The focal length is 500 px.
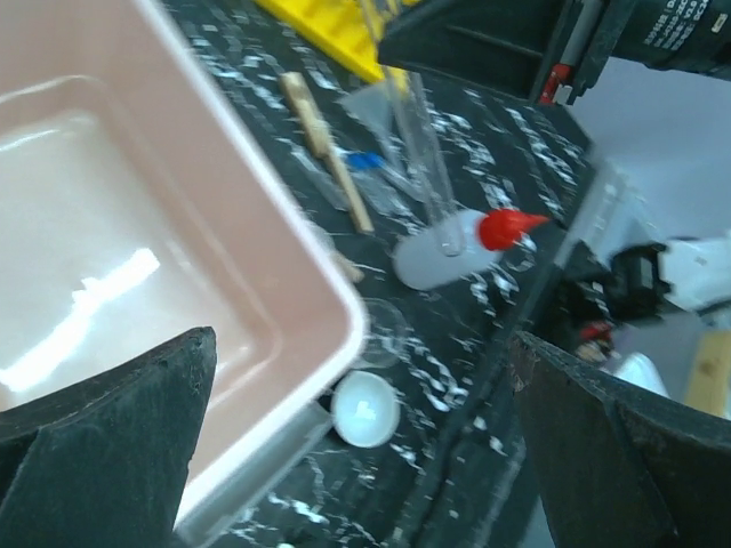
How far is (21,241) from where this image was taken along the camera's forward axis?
13.76 inches

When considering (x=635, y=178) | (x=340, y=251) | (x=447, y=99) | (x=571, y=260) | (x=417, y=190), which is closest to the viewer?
(x=340, y=251)

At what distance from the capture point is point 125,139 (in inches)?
15.83

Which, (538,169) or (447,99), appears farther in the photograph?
(538,169)

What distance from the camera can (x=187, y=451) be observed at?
0.128 m

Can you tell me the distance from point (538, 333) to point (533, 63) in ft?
1.453

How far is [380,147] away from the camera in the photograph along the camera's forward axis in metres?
0.552

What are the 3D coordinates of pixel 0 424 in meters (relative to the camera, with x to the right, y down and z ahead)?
(-0.058, 0.024, 0.077)

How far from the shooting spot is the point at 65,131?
38.2 cm

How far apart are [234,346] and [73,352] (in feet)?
0.384

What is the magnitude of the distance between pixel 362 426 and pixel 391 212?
22.7 centimetres

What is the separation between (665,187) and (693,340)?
25.5 centimetres

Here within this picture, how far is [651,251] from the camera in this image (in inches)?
21.16

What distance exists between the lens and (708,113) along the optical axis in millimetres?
681

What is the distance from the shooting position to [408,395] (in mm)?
495

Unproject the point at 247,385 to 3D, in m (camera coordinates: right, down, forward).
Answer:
(-0.094, 0.089, 0.393)

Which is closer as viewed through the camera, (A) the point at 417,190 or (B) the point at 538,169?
(A) the point at 417,190
